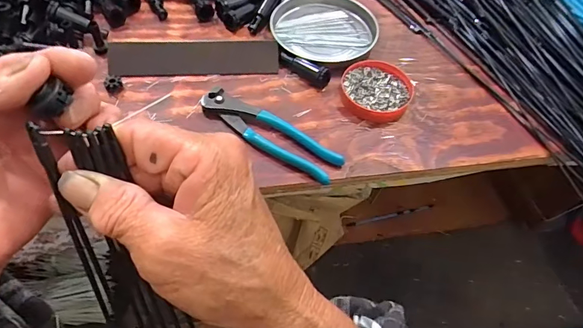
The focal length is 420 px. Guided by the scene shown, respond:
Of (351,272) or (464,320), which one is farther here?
(351,272)

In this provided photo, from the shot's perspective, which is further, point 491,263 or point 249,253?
point 491,263

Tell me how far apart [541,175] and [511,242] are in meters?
0.198

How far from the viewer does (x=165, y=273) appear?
17.0 cm

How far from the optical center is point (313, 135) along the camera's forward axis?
0.456m

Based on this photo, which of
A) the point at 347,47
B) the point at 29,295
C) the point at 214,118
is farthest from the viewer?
the point at 347,47

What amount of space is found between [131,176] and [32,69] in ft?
0.206

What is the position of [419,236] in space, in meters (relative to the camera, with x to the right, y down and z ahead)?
(0.338, 0.192, 1.119)

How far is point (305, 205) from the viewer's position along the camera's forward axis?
0.845 m

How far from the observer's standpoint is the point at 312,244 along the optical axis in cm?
107.5

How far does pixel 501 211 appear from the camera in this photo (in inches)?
47.50

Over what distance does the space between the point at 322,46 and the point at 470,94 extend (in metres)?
0.187

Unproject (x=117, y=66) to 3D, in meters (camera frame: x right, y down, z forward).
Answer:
(-0.197, -0.111, 0.475)

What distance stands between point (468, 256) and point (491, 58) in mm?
651

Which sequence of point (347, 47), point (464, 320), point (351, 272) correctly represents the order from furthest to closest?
point (351, 272) > point (464, 320) > point (347, 47)

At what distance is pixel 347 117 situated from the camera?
18.47 inches

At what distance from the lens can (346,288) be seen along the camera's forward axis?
3.590ft

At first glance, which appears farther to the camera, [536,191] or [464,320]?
[536,191]

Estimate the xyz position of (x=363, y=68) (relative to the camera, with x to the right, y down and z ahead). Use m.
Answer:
(0.084, -0.113, 0.496)

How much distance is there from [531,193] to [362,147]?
0.922 m

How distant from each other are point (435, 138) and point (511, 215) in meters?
0.884

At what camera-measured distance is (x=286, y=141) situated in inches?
17.45

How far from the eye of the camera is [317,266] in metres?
1.125
